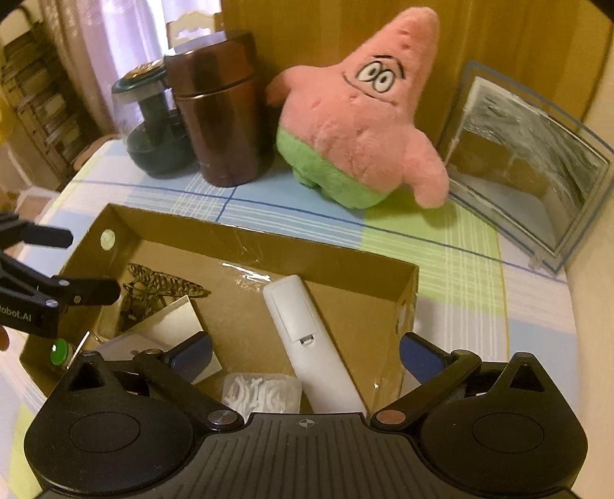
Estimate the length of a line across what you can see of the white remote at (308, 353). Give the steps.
Physical size ≈ 3.8 cm
Edges: (291, 363), (332, 342)
Size in pixels = √((332 - 291)² + (363 - 342)²) = 46 px
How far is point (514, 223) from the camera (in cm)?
28.0
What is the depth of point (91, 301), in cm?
14.2
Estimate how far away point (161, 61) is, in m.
0.283
